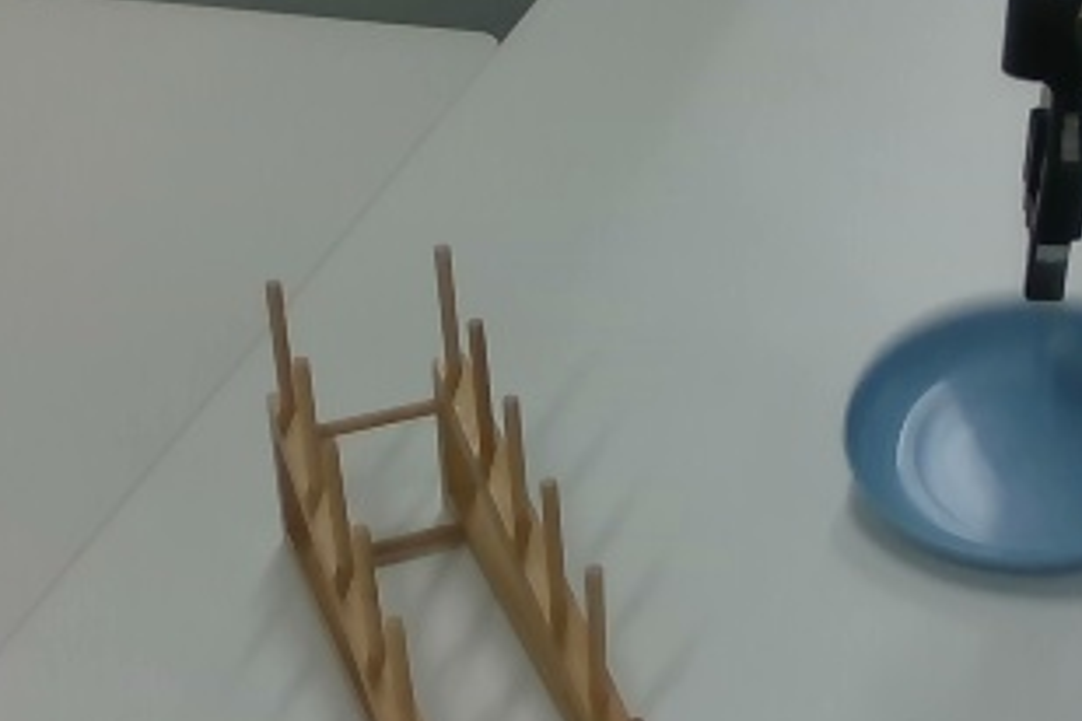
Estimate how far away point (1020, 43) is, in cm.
118.2
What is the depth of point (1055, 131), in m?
1.177
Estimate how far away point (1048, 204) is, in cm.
118.4
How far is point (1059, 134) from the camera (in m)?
1.177
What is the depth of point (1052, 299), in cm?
123.6
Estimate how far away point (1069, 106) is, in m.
1.174
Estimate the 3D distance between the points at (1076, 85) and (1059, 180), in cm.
5.3
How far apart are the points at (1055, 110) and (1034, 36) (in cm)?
4.2
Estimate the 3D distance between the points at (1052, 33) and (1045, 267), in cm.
13.5
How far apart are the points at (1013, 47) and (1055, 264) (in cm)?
12.6
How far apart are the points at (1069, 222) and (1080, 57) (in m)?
0.091
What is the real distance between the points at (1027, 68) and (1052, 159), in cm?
5.7
